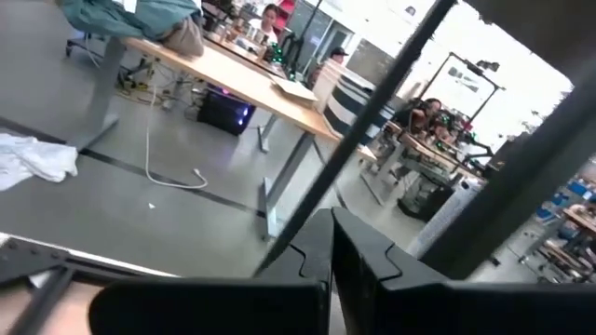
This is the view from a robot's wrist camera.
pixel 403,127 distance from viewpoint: 3.54 m.
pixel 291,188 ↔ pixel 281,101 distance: 1.22 m.
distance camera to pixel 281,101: 1.72 m.
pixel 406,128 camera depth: 3.51 m.
